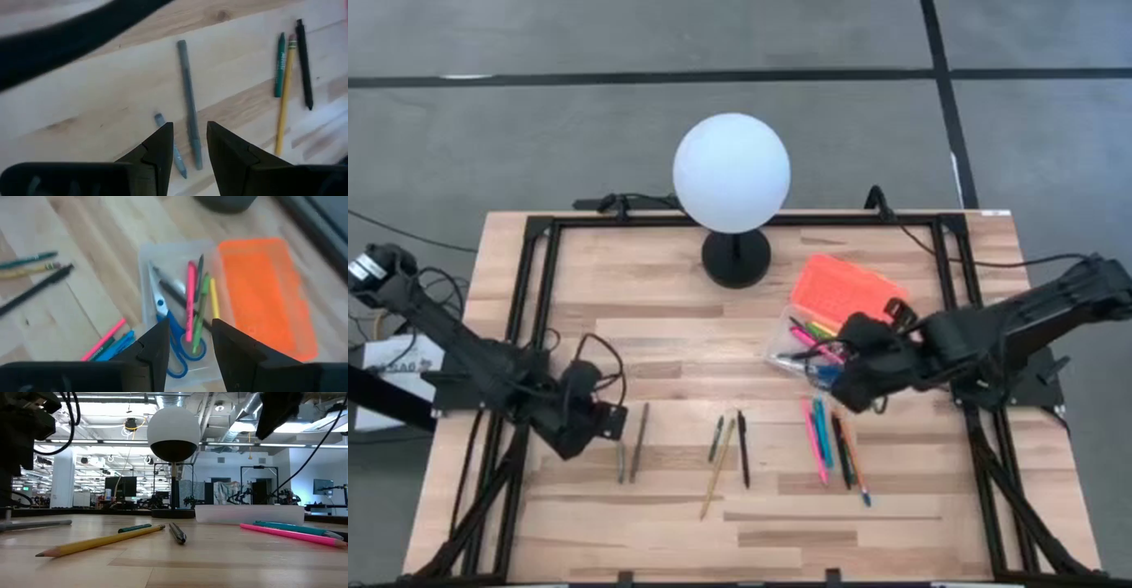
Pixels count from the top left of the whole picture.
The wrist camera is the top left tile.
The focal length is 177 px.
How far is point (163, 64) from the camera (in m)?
0.18
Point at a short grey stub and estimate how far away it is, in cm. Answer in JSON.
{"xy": [180, 165], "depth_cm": 20.5}
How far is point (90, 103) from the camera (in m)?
0.16
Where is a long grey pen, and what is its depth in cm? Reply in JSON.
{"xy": [188, 98], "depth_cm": 19.6}
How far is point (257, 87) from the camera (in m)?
0.23
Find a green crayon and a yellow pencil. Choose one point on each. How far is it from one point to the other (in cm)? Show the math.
Green crayon: pixel (281, 62), depth ~ 23.7 cm
Yellow pencil: pixel (284, 98), depth ~ 25.8 cm
Offset in the image plane ~ 5.2 cm
Depth offset = 25.8 - 23.7 = 2.1 cm
Distance = sqrt(offset in the image plane**2 + depth offset**2) = sqrt(5.2**2 + 2.1**2) = 5.6 cm
